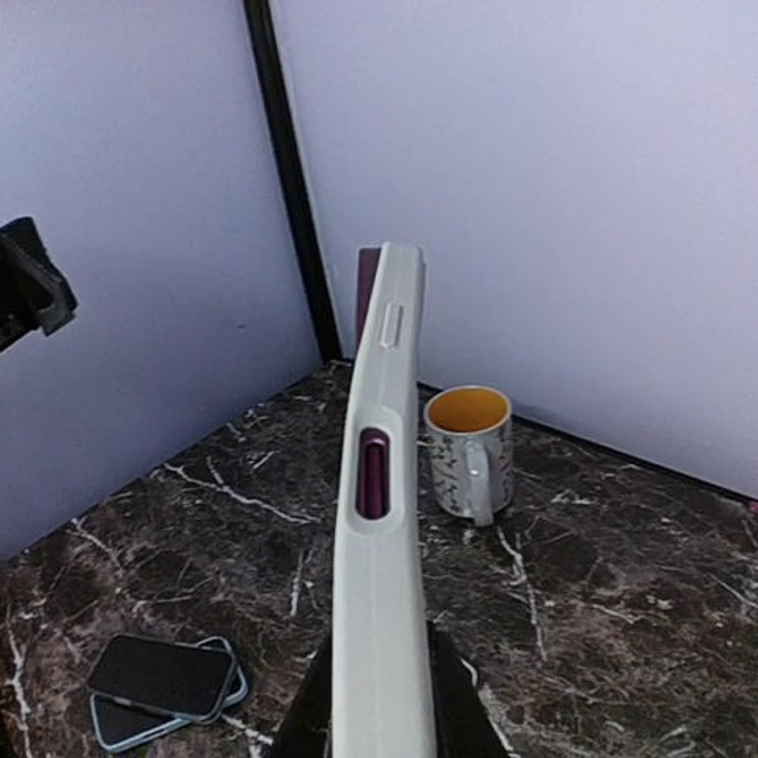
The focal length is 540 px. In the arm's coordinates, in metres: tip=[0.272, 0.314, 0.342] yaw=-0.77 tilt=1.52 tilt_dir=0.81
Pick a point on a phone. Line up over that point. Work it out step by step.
Phone: pixel (179, 679)
Where the gripper would land: (384, 654)
Error right in the picture ≈ -0.226 m
Error up in the picture ≈ 0.171 m, ignoring height (the point only appears below the landing spot because of the viewpoint)
Picture right, in the arm's axes = (cos(yaw), sin(yaw)) = (cos(-0.77), sin(-0.77)) = (0.718, -0.696)
Picture up, in the arm's axes = (-sin(yaw), cos(yaw)) = (0.696, 0.718)
Move = error right × picture right + error up × picture up = -0.226 × (0.718, -0.696) + 0.171 × (0.696, 0.718) = (-0.043, 0.280) m
New position = tip + move = (0.272, 0.314) + (-0.043, 0.280) = (0.229, 0.594) m
Distance to move = √((-0.043)² + 0.280²) = 0.283 m
Lined up to begin with (within 0.02 m)? 0.283 ≥ 0.02, so no
